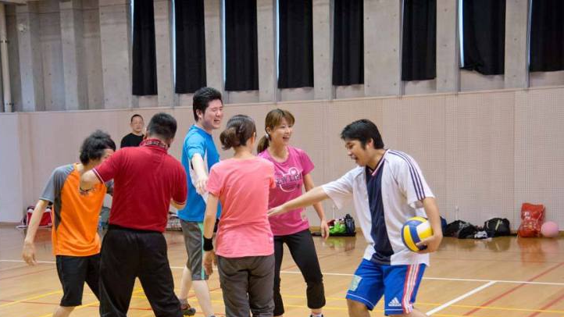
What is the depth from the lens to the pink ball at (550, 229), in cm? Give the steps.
Edges: (540, 229), (558, 229)
Actual span across the line of sight ≈ 31.7 cm
Apparent span = 558 − 540 = 18 px
Focal length ≈ 770 px
Depth = focal length × actual span ÷ apparent span = 770 × 31.7 ÷ 18 = 1356.1 cm
